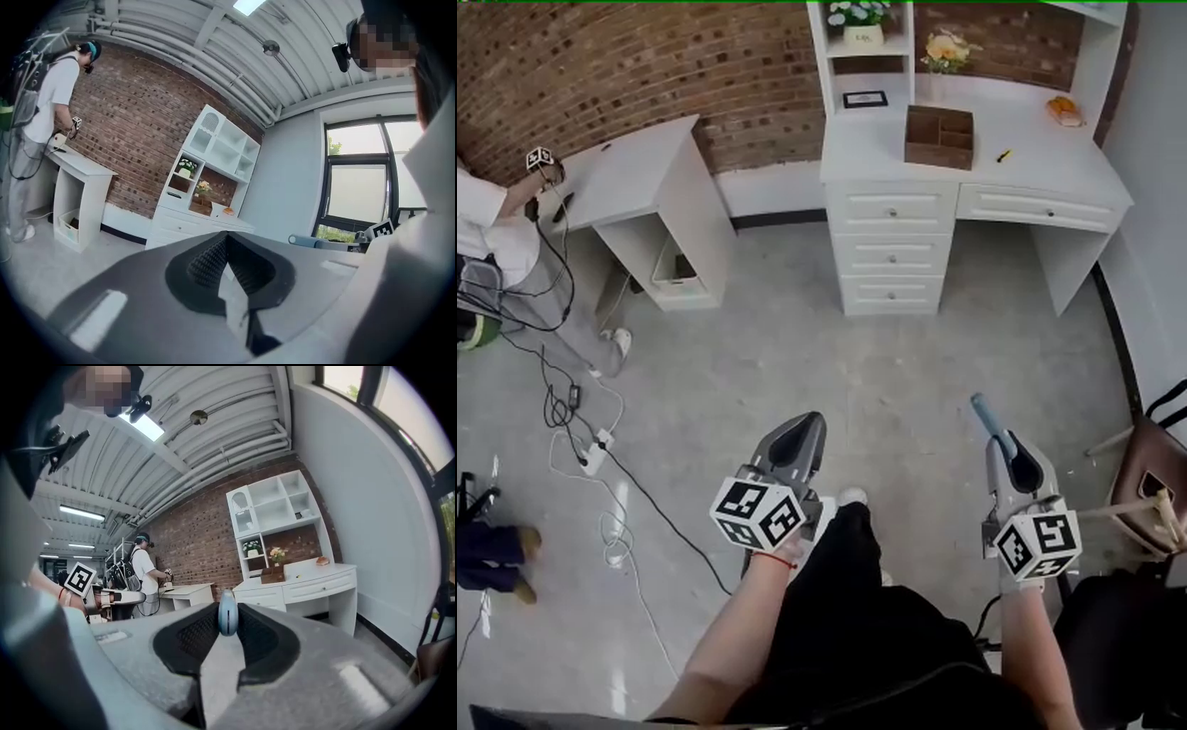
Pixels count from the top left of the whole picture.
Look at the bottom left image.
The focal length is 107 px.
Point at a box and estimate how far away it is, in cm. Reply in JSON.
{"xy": [271, 576], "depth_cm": 80.4}
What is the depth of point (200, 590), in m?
1.36
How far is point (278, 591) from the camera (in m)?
0.73
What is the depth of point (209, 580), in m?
1.73
